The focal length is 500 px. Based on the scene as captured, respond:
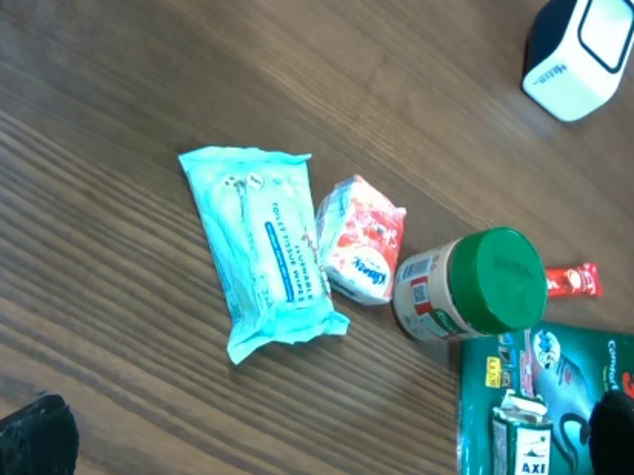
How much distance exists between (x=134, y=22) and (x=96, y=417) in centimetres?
23.4

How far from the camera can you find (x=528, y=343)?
1.284 feet

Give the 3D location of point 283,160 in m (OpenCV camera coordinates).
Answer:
(-0.021, -0.049, 0.318)

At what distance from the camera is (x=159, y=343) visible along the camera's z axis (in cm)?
27.3

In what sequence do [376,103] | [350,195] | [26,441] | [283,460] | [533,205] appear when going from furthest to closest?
1. [533,205]
2. [376,103]
3. [350,195]
4. [283,460]
5. [26,441]

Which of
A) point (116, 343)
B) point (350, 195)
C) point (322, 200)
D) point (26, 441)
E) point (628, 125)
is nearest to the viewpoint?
point (26, 441)

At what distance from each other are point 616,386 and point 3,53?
53.0cm

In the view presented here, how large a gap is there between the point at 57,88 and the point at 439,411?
1.050 feet

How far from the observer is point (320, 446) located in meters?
0.30

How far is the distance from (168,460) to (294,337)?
91 millimetres

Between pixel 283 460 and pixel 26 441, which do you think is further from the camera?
pixel 283 460

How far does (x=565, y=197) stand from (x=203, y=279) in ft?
1.29

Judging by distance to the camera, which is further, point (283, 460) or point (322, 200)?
point (322, 200)

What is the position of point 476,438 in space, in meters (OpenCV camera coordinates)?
(0.116, 0.147, 0.356)

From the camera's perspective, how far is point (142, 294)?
10.85 inches

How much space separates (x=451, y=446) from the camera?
1.151 feet

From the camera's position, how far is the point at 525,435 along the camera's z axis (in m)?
0.35

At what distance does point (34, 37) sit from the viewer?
28.4 cm

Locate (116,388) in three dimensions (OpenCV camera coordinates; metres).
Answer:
(-0.102, 0.077, 0.257)

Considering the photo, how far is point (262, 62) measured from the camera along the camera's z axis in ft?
1.18

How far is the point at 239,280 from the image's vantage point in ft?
0.92

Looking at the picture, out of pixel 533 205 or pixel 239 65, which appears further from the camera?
pixel 533 205

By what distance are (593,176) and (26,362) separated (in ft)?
1.83
